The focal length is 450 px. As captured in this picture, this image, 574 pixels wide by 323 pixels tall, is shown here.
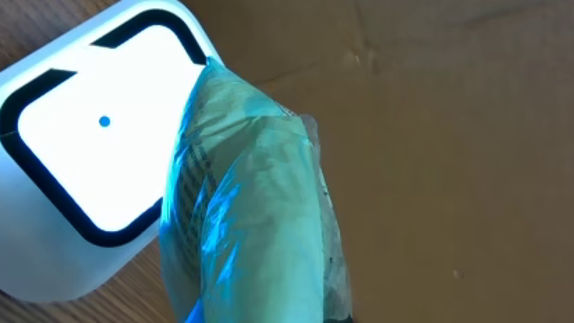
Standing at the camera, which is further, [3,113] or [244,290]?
[3,113]

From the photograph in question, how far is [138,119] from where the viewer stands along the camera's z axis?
0.180 m

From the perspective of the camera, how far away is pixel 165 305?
271 mm

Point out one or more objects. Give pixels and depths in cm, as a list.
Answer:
- brown cardboard wall (527, 109): 23.4 cm
- white scanner (80, 178): 17.0 cm

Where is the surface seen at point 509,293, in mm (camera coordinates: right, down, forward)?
(163, 96, 339)

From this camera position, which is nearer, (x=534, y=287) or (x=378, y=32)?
(x=378, y=32)

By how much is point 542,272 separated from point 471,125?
0.429ft

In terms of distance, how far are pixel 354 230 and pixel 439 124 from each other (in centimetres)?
12.9

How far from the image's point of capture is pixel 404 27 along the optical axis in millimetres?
227

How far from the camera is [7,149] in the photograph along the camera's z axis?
0.153 meters

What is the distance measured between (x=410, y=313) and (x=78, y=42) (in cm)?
36.0

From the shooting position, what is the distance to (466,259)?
13.07 inches

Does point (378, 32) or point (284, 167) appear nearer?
point (284, 167)

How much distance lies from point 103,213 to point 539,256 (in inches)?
10.70

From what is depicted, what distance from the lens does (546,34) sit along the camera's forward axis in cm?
20.5

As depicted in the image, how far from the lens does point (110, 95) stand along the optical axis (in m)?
0.172

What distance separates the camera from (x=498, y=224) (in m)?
0.296

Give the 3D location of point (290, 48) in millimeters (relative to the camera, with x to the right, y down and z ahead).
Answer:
(2, -66, 261)
